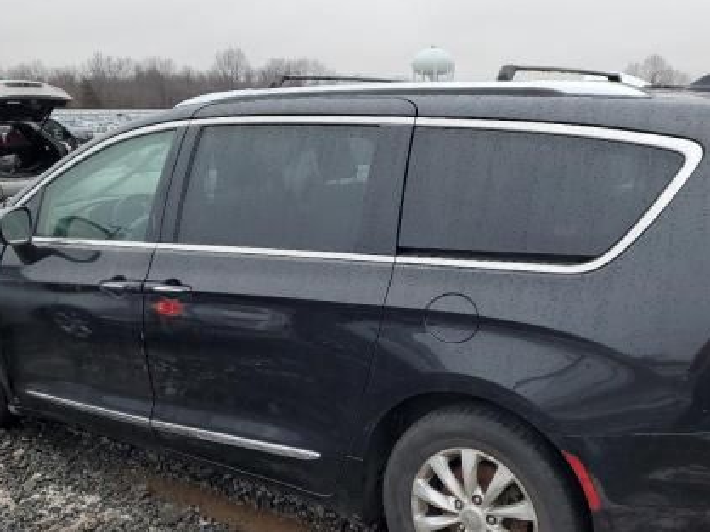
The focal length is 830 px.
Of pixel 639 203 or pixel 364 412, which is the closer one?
pixel 639 203

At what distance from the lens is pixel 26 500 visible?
387 cm

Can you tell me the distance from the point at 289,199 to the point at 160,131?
847 millimetres

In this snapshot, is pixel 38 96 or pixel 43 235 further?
pixel 38 96

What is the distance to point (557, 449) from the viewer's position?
8.29 ft

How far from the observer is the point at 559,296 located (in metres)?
2.48

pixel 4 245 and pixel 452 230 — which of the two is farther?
pixel 4 245

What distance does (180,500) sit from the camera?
3.82 metres

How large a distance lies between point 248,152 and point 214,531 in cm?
160

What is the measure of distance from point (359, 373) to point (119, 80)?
7183cm

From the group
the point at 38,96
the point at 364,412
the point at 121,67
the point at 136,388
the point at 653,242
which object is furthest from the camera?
the point at 121,67

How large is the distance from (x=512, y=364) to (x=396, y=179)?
2.61ft

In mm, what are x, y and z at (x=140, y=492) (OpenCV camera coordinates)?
(-1001, 1056, 3900)

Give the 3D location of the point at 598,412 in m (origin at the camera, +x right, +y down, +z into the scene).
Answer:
(0.71, 0.43, 2.39)

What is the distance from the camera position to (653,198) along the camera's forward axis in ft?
7.89

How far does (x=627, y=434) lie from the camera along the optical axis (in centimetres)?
236

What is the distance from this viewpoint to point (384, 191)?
294 cm

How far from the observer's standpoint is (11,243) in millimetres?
4147

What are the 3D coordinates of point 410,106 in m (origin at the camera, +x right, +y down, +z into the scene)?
(0.20, -0.57, 2.98)

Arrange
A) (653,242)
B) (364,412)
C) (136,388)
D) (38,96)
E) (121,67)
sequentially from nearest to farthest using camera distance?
(653,242)
(364,412)
(136,388)
(38,96)
(121,67)

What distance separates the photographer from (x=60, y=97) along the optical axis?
8366 mm

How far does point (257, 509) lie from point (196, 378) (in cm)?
75

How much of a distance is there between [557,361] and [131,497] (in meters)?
2.30
